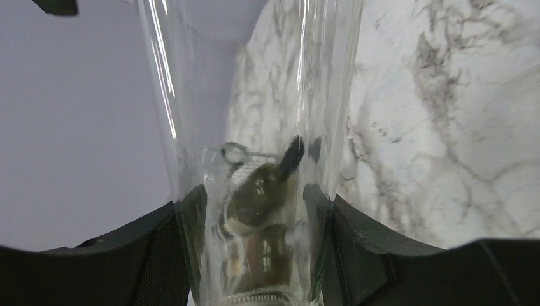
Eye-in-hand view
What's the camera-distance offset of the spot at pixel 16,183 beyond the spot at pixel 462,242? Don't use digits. eleven inches
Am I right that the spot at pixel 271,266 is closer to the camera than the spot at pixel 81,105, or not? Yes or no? yes
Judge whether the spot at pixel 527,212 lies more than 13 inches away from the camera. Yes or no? no
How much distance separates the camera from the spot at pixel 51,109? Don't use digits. twenty-one inches
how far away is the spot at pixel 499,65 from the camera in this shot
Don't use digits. eight inches
